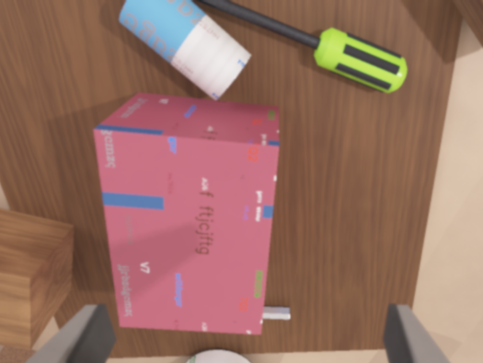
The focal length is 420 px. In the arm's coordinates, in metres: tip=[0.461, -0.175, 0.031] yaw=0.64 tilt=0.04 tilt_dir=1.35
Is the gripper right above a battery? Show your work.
Battery: pixel (187, 41)
Going straight down, the gripper lands at: (260, 179)
Offset right in the image ≈ -0.030 m
Offset up in the image ≈ 0.047 m
Image right, in the arm's axes = (cos(yaw), sin(yaw)) = (cos(0.64), sin(0.64)) = (0.802, 0.597)
Image up, in the arm's axes = (-sin(yaw), cos(yaw)) = (-0.597, 0.802)
Move = offset right × image right + offset up × image up = -0.030 × (0.802, 0.597) + 0.047 × (-0.597, 0.802) = (-0.052, 0.020) m
Goal = tip + move = (0.461, -0.175) + (-0.052, 0.020) = (0.409, -0.155) m
Distance to move = √((-0.052)² + 0.020²) = 0.056 m
Lined up (within 0.02 m)? 0.056 ≥ 0.02, so no
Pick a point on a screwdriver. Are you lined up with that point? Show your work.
Screwdriver: pixel (333, 50)
Going straight down, the gripper lands at: (260, 179)
Offset right in the image ≈ 0.032 m
Offset up in the image ≈ 0.043 m
Image right, in the arm's axes = (cos(yaw), sin(yaw)) = (cos(0.64), sin(0.64)) = (0.802, 0.597)
Image up, in the arm's axes = (-sin(yaw), cos(yaw)) = (-0.597, 0.802)
Move = offset right × image right + offset up × image up = 0.032 × (0.802, 0.597) + 0.043 × (-0.597, 0.802) = (0.000, 0.054) m
Goal = tip + move = (0.461, -0.175) + (0.000, 0.054) = (0.461, -0.121) m
Distance to move = √(0.000² + 0.054²) = 0.054 m
Lined up (within 0.02 m)? 0.054 ≥ 0.02, so no
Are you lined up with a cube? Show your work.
Cube: pixel (30, 275)
Going straight down, the gripper lands at: (260, 179)
Offset right in the image ≈ -0.114 m
Offset up in the image ≈ -0.054 m
Image right, in the arm's axes = (cos(yaw), sin(yaw)) = (cos(0.64), sin(0.64)) = (0.802, 0.597)
Image up, in the arm's axes = (-sin(yaw), cos(yaw)) = (-0.597, 0.802)
Move = offset right × image right + offset up × image up = -0.114 × (0.802, 0.597) + (-0.054) × (-0.597, 0.802) = (-0.059, -0.111) m
Goal = tip + move = (0.461, -0.175) + (-0.059, -0.111) = (0.402, -0.286) m
Distance to move = √((-0.059)² + (-0.111)²) = 0.126 m
Lined up (within 0.02 m)? 0.126 ≥ 0.02, so no
